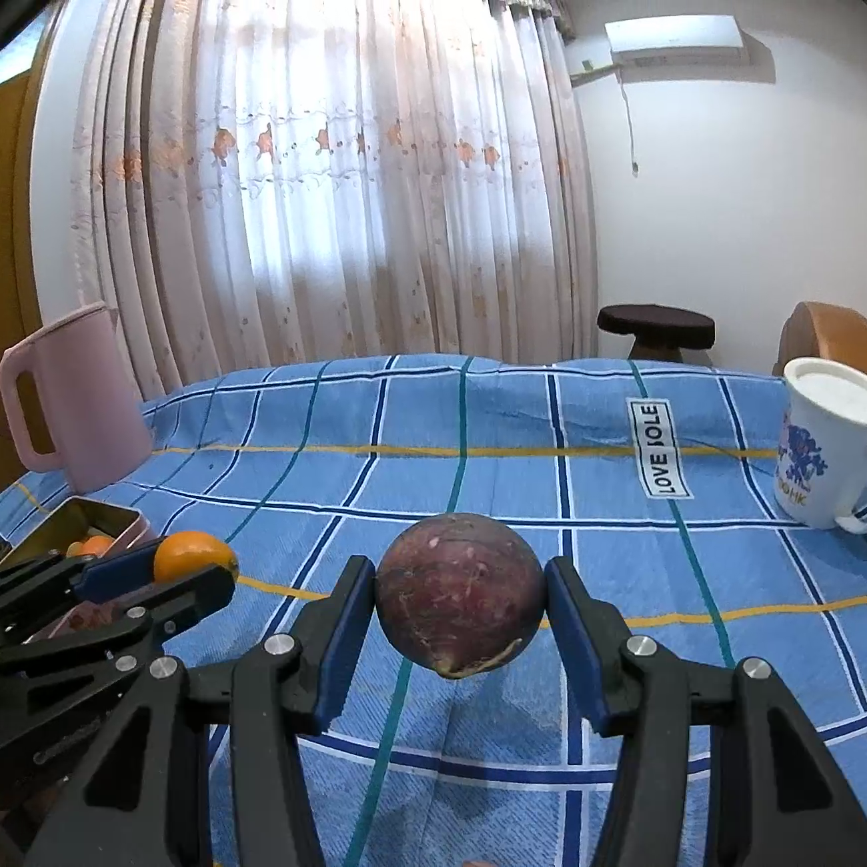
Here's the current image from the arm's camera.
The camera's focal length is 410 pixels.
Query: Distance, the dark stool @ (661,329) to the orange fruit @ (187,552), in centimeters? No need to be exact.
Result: 194
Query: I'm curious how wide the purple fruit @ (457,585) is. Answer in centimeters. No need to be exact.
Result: 5
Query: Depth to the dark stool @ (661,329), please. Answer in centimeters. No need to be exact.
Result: 164
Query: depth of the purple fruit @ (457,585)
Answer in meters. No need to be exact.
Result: 0.10
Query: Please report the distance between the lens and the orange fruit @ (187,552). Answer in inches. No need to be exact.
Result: 5
